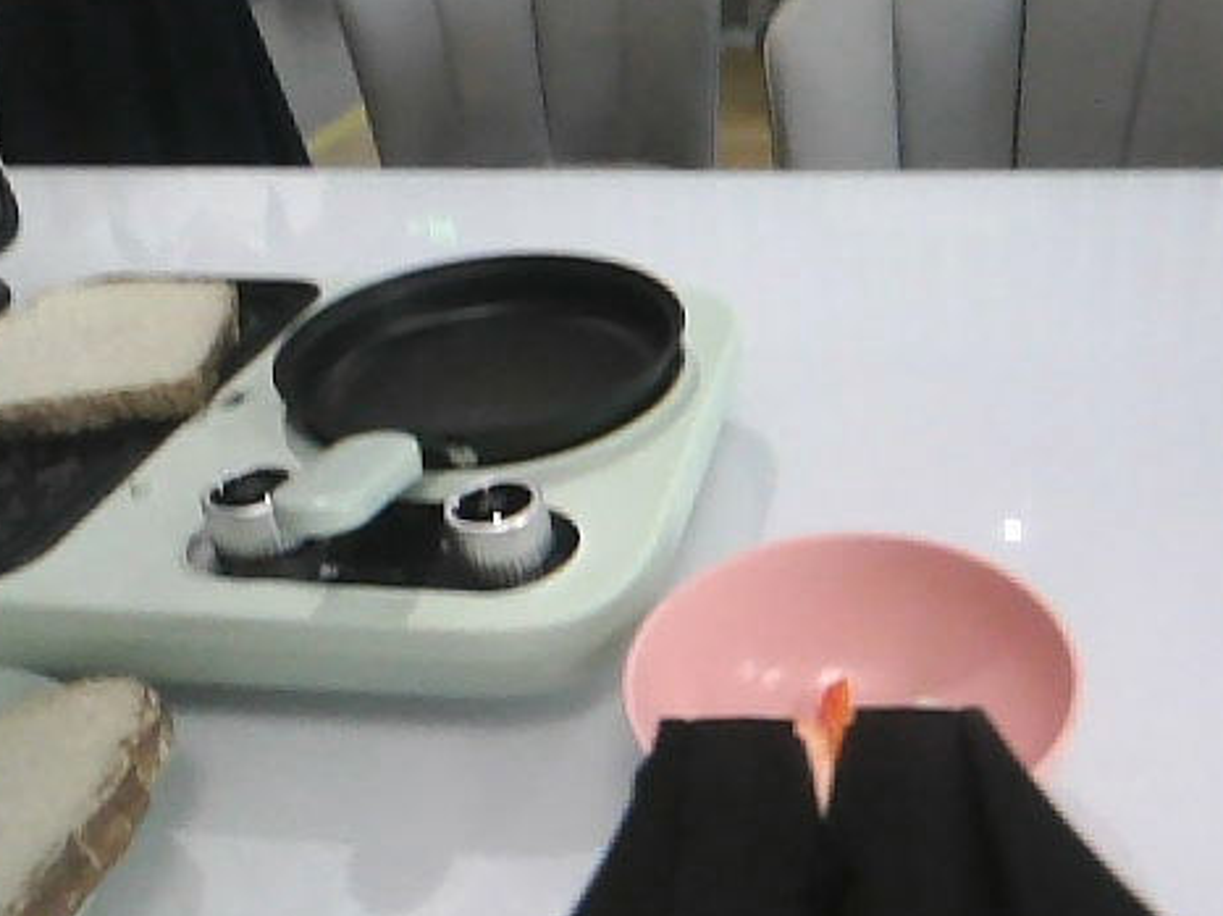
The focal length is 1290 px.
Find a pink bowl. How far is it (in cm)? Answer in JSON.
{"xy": [909, 618], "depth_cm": 43.0}
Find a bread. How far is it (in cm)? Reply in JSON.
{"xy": [61, 765], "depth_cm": 37.2}
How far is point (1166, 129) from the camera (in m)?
1.215
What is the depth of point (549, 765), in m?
0.427
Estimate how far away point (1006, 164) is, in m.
1.327
